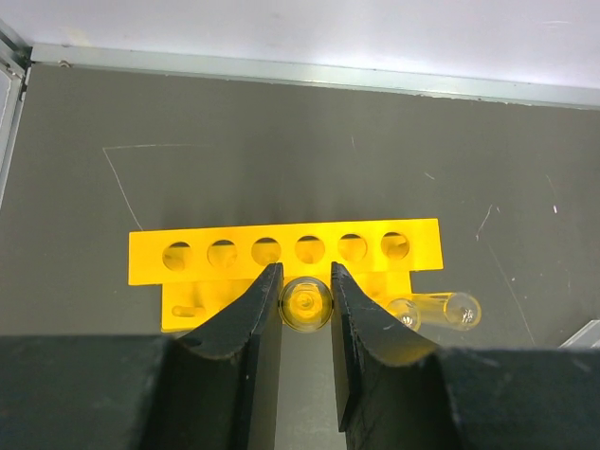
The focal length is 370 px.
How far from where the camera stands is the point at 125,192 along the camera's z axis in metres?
0.36

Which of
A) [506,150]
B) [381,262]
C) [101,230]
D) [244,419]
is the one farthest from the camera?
[506,150]

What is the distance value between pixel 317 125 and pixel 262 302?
313 mm

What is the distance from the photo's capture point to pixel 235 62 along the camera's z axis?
0.41 m

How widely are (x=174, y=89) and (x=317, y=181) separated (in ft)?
0.59

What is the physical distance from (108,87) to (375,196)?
300 millimetres

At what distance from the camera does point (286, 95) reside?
1.289 ft

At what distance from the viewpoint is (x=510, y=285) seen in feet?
1.19

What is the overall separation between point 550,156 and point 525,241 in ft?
0.33

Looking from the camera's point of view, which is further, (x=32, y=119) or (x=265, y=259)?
(x=32, y=119)

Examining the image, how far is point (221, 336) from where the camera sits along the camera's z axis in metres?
0.08

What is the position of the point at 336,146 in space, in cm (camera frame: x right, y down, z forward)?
(3.8, -8.2, 38.4)

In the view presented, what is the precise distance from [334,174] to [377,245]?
0.13m

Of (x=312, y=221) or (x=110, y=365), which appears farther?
(x=312, y=221)

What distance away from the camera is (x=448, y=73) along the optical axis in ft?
1.35

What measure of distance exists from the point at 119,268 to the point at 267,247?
0.17m

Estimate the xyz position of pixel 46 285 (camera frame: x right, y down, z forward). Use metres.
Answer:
(-0.236, 0.057, 0.345)

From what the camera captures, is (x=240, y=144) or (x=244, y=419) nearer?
(x=244, y=419)

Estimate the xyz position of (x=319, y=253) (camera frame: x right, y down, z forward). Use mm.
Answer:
(15, 21, 272)

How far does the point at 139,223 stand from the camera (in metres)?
0.36

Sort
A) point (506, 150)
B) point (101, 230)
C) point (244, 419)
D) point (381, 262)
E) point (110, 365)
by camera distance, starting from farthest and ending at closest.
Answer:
point (506, 150) → point (101, 230) → point (381, 262) → point (244, 419) → point (110, 365)

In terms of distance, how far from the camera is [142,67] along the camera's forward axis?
1.307 feet

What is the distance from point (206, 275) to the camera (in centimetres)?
26.4
